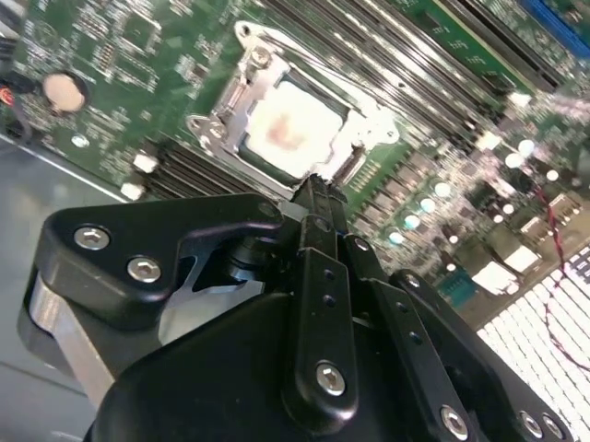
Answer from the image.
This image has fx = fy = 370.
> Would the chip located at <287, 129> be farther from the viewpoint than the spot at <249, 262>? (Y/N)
Y.
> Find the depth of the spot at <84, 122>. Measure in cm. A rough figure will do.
21 cm.
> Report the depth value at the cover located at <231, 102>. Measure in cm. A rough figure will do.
19 cm.
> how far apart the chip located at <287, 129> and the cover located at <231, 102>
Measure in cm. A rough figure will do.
3 cm.
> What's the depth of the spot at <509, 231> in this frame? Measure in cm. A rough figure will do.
22 cm.
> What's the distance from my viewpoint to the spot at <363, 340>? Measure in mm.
85 mm.
